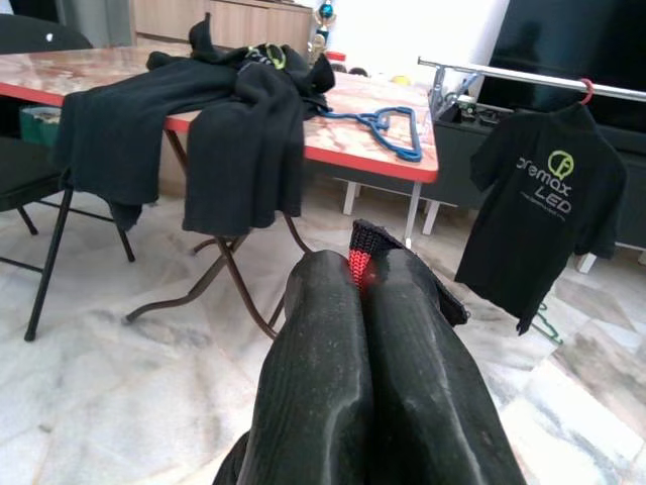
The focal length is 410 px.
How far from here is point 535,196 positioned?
109.1 cm

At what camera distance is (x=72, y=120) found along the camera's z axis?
0.606 meters

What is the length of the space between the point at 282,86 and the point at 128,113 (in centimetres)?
22.8

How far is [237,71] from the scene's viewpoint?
2.321ft

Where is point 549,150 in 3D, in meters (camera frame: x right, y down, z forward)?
(0.567, -0.237, 1.043)

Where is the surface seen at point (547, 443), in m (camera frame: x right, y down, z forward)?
(0.551, 0.502, 1.025)

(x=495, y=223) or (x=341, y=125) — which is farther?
(x=495, y=223)

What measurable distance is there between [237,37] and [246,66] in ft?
3.068

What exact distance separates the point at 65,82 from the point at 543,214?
1.114 meters

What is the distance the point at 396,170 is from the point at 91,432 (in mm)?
845

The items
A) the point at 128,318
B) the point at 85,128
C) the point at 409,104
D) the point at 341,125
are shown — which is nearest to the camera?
the point at 85,128

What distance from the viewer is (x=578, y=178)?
3.260 ft

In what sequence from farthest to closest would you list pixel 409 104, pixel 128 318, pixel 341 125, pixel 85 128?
1. pixel 128 318
2. pixel 409 104
3. pixel 341 125
4. pixel 85 128

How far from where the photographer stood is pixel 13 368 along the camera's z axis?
97.9 cm

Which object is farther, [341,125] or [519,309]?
[519,309]

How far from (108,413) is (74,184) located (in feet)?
1.840

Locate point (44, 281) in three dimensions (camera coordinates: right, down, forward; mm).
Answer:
(-721, 98, 1037)

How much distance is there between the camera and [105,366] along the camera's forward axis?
1020mm

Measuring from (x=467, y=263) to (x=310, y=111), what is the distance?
2.589ft

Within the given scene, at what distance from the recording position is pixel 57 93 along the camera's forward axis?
0.645 meters

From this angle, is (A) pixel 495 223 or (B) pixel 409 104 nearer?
(B) pixel 409 104

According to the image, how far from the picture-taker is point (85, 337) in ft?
3.552

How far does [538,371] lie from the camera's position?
123.4 centimetres
